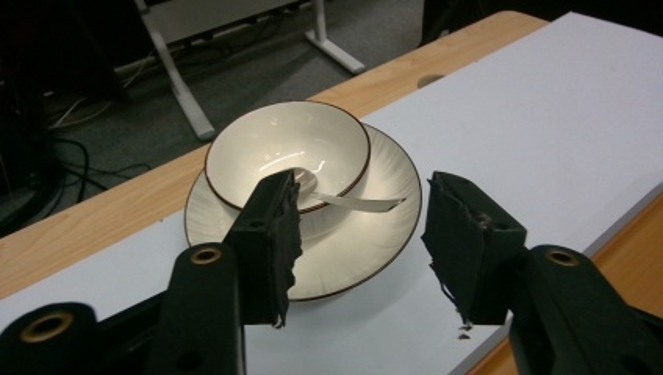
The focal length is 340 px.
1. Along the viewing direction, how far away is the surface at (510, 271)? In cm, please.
7.6
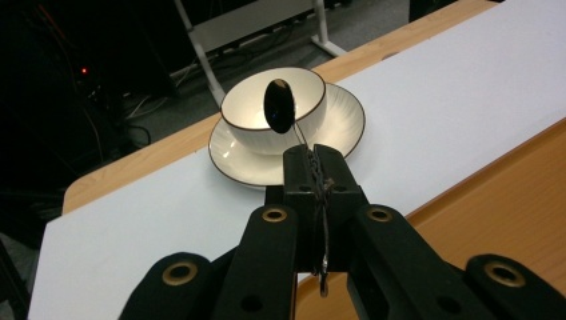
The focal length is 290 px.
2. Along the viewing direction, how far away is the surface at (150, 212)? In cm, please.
32.9
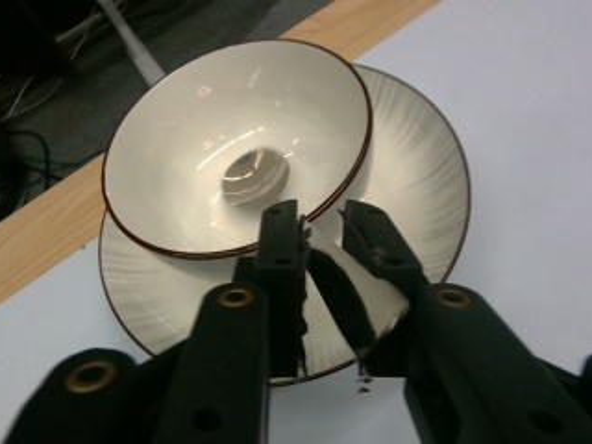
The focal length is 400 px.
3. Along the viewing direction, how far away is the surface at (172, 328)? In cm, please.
17.9
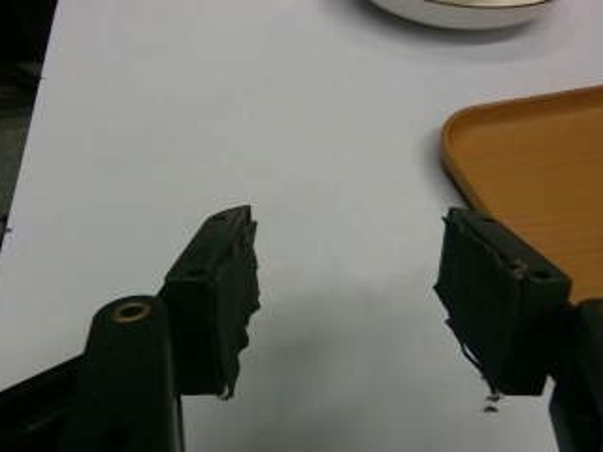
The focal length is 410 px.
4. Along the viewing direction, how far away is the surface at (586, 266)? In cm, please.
17.4
